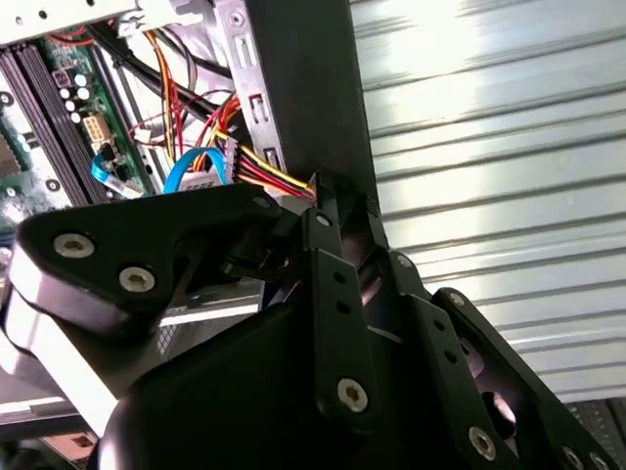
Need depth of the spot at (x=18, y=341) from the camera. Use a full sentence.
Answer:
In this image, the depth of the spot at (x=18, y=341) is roughly 3.0 inches.
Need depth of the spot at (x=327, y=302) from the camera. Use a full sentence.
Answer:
In this image, the depth of the spot at (x=327, y=302) is roughly 3.3 inches.
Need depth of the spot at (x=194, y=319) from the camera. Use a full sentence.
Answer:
In this image, the depth of the spot at (x=194, y=319) is roughly 9.0 inches.
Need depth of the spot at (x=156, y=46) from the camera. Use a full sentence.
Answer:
In this image, the depth of the spot at (x=156, y=46) is roughly 9.6 inches.
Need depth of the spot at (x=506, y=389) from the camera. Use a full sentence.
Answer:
In this image, the depth of the spot at (x=506, y=389) is roughly 3.9 inches.
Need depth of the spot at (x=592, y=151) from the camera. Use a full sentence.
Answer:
In this image, the depth of the spot at (x=592, y=151) is roughly 13.0 inches.
